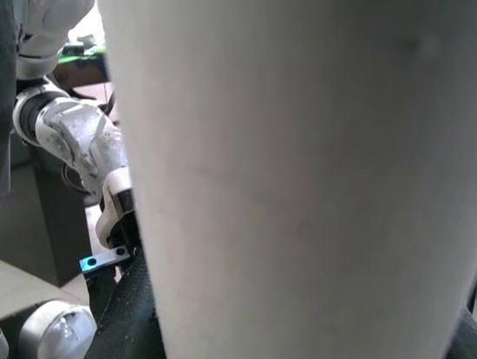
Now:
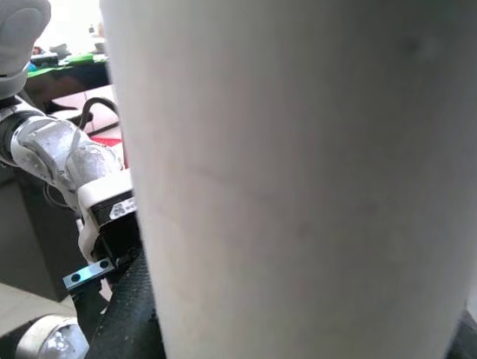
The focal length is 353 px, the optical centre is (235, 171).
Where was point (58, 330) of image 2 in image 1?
[63, 316]
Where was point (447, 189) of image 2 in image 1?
out of view
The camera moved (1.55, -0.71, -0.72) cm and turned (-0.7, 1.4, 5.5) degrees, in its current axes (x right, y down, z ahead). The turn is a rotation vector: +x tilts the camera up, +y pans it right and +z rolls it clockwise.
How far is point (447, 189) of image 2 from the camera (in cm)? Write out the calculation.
Same point in image 1: out of view, so can't triangulate
Depth by eye ≈ 4.8 cm
